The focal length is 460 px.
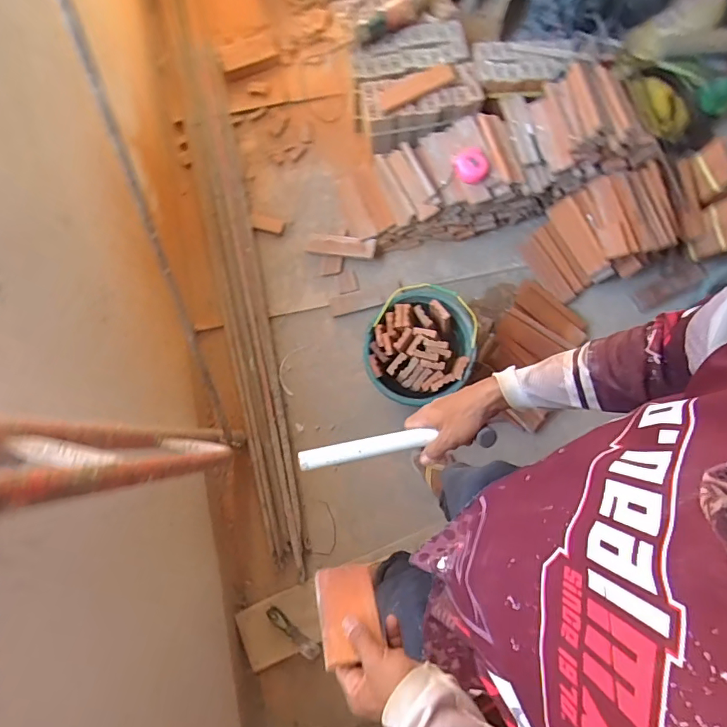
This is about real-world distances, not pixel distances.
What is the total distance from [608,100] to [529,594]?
4.453 feet

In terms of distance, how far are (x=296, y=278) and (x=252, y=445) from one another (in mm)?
540

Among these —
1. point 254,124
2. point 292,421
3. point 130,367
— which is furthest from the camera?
point 254,124

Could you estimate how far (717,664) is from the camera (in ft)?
0.61

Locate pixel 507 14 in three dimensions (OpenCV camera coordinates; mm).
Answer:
(470, -1139, 1509)

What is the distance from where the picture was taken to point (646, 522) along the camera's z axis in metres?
0.25

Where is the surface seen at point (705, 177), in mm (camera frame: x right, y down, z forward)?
(975, -531, 1318)

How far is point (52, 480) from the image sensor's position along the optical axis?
32.1cm

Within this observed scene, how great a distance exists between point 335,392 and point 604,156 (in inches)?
39.80

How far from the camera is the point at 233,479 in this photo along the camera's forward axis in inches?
53.68

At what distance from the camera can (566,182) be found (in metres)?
1.33

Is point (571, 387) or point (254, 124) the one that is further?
point (254, 124)

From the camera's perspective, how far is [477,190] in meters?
1.29

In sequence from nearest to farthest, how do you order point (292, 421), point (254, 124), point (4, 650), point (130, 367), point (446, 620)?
point (446, 620), point (4, 650), point (130, 367), point (292, 421), point (254, 124)

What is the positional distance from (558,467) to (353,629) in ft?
0.91

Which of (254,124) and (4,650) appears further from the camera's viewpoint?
(254,124)

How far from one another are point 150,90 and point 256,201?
18.45 inches

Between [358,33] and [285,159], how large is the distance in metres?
0.42

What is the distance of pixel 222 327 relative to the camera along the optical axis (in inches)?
56.15

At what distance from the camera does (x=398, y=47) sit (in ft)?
4.42

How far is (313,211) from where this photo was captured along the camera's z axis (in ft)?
4.96

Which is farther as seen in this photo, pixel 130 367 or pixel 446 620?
pixel 130 367

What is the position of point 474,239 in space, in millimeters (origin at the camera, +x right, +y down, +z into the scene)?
(356, -397, 1482)
